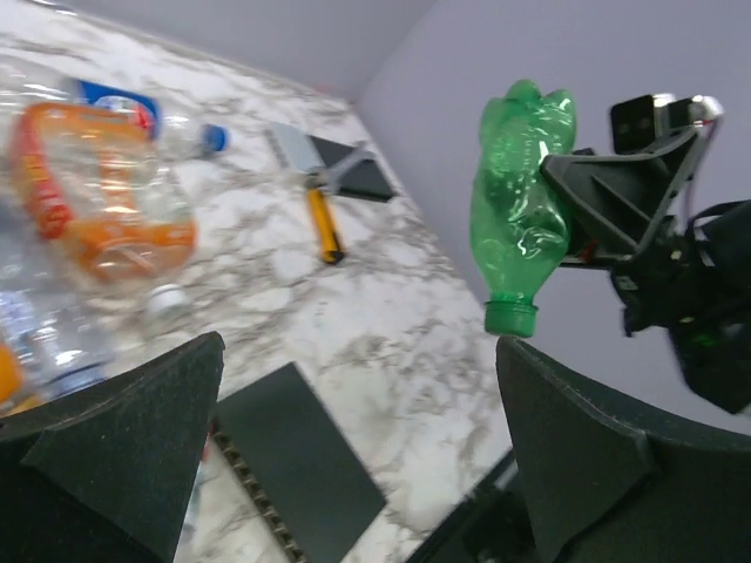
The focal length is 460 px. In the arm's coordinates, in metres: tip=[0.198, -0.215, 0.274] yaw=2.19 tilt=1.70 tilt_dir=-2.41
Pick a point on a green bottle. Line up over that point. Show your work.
Green bottle: at (520, 233)
Spot straight below the gripper: below the image
Gap right in the image ≈ 0.092 m
Gap up in the image ≈ 0.120 m
Image right, in the arm's axes = (cos(yaw), sin(yaw)) = (cos(2.19), sin(2.19)) = (-0.580, 0.814)
Image up, in the arm's axes = (-sin(yaw), cos(yaw)) = (-0.814, -0.580)
Move = gap right · image right + gap up · image up = 0.092 · (-0.580, 0.814) + 0.120 · (-0.814, -0.580) = (-0.151, 0.005) m
Target = tip + move = (0.198, -0.215) + (-0.151, 0.005) = (0.047, -0.210) m
Length of the move = √((-0.151)² + 0.005²) = 0.151 m
Lined up before moving (within 0.02 m)? 0.151 ≥ 0.02, so no
